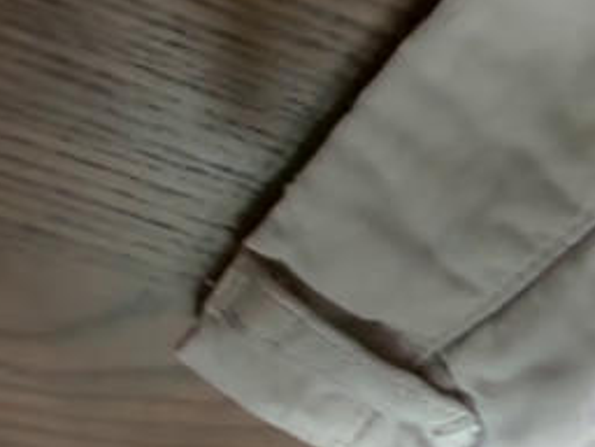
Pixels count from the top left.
Which is closer: point 177,187, point 319,399?
point 177,187
Which is closer: point 252,50, point 63,187?
point 252,50
Quick one: depth of point 128,29?
approximately 4.7 inches
